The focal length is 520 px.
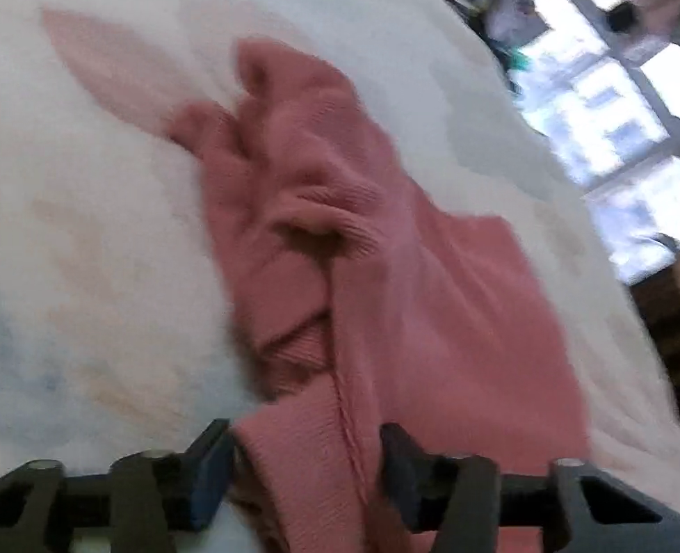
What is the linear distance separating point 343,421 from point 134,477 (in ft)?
0.241

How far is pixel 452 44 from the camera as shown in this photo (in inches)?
21.18

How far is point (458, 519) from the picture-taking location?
0.076m

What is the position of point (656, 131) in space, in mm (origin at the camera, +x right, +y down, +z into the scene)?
(1730, -800, 2357)

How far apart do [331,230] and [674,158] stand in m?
2.841

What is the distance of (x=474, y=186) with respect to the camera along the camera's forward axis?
1.244ft

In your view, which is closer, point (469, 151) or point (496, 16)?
point (469, 151)

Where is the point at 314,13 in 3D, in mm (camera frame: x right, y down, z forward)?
(-15, -183, 328)

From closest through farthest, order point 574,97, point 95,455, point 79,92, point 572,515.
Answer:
1. point 572,515
2. point 95,455
3. point 79,92
4. point 574,97

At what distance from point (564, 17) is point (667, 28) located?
0.971 m

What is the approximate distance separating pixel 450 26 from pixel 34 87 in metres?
0.539

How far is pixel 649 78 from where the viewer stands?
7.345 ft

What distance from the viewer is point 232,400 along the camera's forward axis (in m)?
0.167

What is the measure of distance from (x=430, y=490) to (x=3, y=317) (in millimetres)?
119

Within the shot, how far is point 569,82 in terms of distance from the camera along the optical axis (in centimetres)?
260.4

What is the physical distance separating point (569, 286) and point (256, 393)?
34.0 cm

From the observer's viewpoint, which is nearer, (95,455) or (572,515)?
(572,515)

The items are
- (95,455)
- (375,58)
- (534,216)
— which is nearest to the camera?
(95,455)

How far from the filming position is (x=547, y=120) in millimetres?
2745

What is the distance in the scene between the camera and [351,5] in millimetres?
393

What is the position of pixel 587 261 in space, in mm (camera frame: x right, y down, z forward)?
(247, -18, 473)

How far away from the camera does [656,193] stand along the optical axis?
94.87 inches

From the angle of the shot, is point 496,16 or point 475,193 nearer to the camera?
point 475,193
